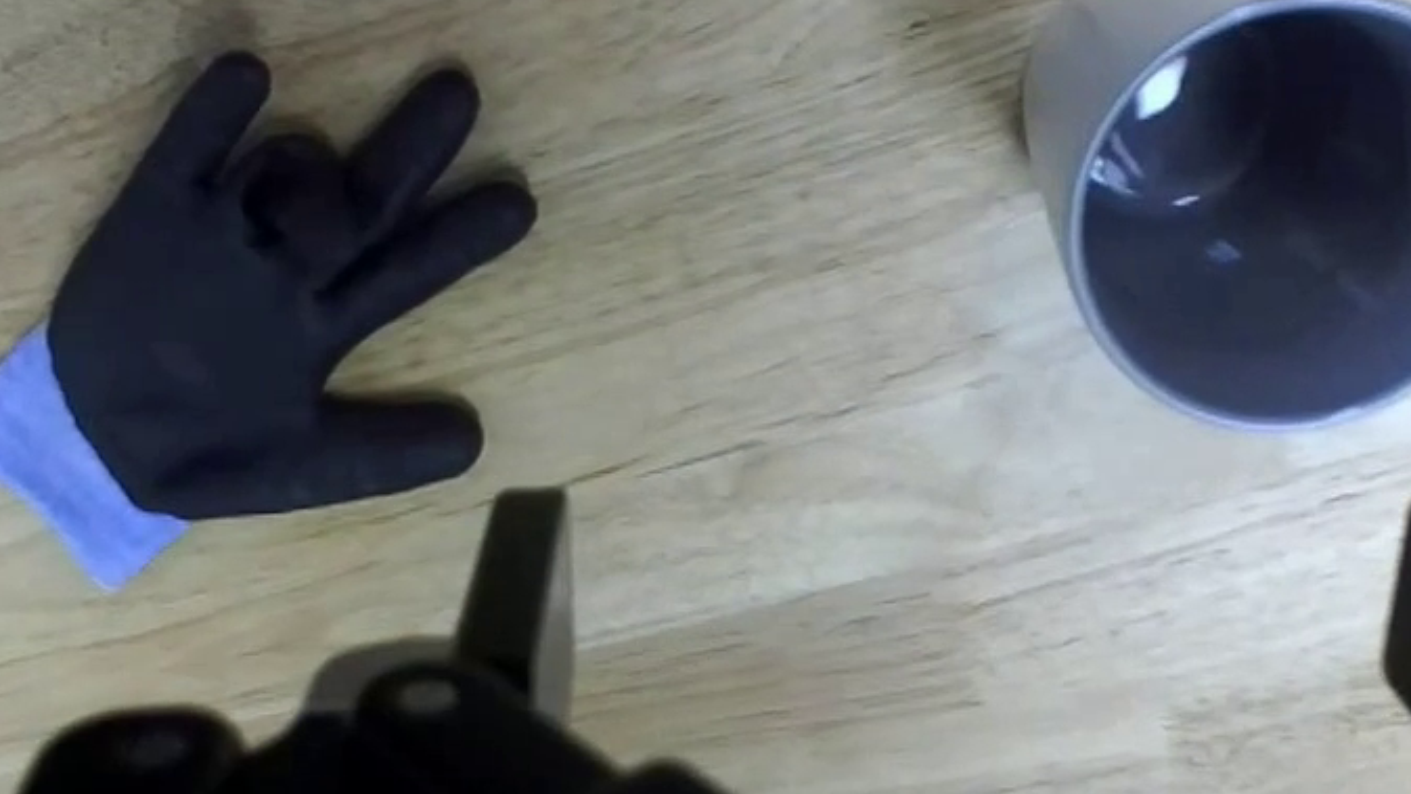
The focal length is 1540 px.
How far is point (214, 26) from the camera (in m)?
0.41
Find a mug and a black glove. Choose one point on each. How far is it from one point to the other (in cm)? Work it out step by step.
Mug: at (1267, 120), depth ~ 39.1 cm
Black glove: at (271, 250), depth ~ 41.7 cm
Offset in the image plane ~ 26.3 cm
Depth offset = 41.7 - 39.1 = 2.6 cm
Straight-line distance = sqrt(offset in the image plane**2 + depth offset**2) = sqrt(26.3**2 + 2.6**2) = 26.4 cm
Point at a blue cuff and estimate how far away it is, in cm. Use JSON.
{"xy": [11, 428], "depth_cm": 45.4}
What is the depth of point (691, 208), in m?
0.42
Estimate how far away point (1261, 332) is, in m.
0.33
